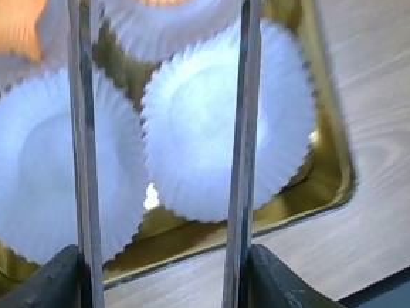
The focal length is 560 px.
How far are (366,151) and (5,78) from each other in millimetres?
186

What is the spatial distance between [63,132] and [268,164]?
9.9cm

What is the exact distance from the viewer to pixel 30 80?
24.0 centimetres

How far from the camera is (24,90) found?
9.42 inches

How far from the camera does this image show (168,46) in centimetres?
25.0

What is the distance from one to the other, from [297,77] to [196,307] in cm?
13.0

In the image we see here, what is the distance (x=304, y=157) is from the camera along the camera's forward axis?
262 millimetres

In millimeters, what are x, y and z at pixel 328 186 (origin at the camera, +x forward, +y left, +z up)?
(256, -56, -15)

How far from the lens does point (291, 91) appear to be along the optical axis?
26.5 cm

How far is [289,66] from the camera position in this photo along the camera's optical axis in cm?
26.2

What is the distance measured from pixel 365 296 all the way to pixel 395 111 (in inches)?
4.07

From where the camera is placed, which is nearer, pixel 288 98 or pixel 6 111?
pixel 6 111

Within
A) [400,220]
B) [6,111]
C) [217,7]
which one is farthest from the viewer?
[400,220]

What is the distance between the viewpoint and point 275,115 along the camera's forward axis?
0.897ft

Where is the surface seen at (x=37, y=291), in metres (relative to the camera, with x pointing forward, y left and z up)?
(0.104, 0.033, -0.027)

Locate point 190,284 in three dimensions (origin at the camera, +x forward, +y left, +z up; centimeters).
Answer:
(29.1, 0.8, -6.9)

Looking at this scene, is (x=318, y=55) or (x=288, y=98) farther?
(x=288, y=98)

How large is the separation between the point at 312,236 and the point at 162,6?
14.4cm

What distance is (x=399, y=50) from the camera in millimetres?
297

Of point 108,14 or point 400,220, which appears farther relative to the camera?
point 400,220

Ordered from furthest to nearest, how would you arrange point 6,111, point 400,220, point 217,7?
point 400,220, point 217,7, point 6,111

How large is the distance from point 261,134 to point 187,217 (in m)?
0.056

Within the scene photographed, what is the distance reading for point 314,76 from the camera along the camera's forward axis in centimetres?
25.4
